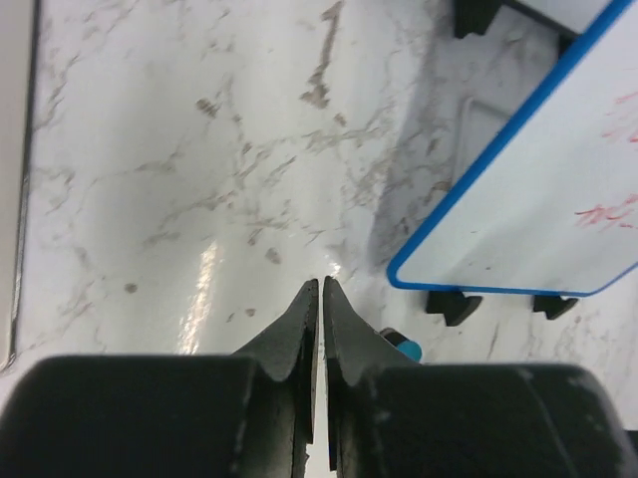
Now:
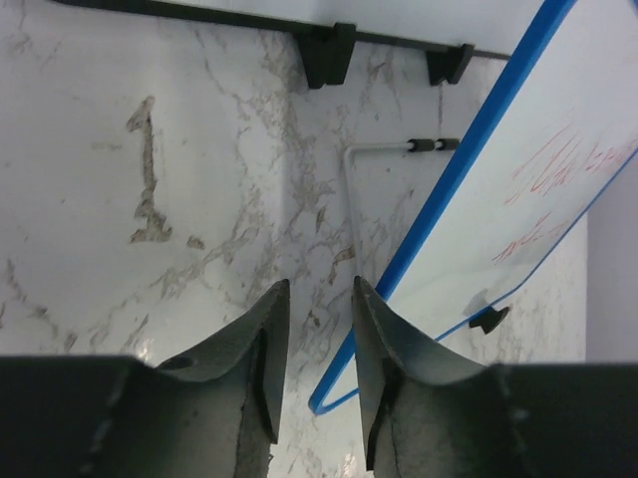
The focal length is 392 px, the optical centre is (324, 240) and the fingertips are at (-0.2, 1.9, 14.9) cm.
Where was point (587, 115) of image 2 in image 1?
out of view
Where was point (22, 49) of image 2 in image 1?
out of view
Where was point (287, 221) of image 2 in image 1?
[407, 136]
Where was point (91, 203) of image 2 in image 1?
[286, 59]
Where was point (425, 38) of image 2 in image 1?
[562, 22]
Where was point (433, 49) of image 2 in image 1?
[565, 34]
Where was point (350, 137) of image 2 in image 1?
[474, 91]
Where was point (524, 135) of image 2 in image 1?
out of view
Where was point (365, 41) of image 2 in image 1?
[511, 7]
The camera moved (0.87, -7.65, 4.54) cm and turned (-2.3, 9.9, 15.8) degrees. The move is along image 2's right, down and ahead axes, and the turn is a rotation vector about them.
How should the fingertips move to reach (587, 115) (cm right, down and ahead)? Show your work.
Same point in image 1: out of view, so can't triangulate
Depth ≈ 17.1 cm
Right of the camera ≈ 11.6 cm
Down from the camera ≈ -5.6 cm
From the fingertips = (right, down, depth) - fingertips = (11.6, -5.6, 17.1) - (-0.2, 1.9, 14.9) = (11.8, -7.5, 2.2) cm
Would the fingertips close on that exact spot? no
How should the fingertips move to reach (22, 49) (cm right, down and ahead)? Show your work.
Same point in image 1: out of view, so can't triangulate
Depth ≈ 13.6 cm
Right of the camera = (x - centre x) × depth / focal length = (22 - 324) × 13.6 / 392 = -10.5 cm
Down from the camera = (y - centre y) × depth / focal length = (49 - 240) × 13.6 / 392 = -6.6 cm
From the fingertips = (right, down, depth) - fingertips = (-10.5, -6.6, 13.6) - (-0.2, 1.9, 14.9) = (-10.3, -8.5, -1.3) cm
Would the fingertips close on that exact spot? no
